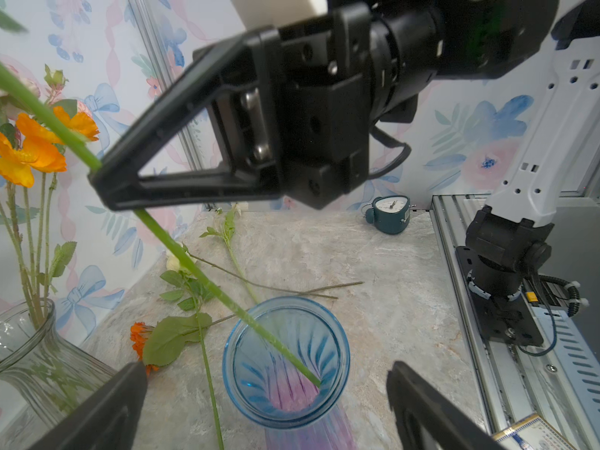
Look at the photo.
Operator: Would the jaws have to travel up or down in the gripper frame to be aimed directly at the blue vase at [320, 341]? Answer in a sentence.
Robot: Move down.
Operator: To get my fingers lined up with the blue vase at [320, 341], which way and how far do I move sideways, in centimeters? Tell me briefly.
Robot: 4.7 cm right.
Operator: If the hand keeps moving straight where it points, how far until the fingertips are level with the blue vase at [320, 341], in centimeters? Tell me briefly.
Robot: About 9.2 cm.
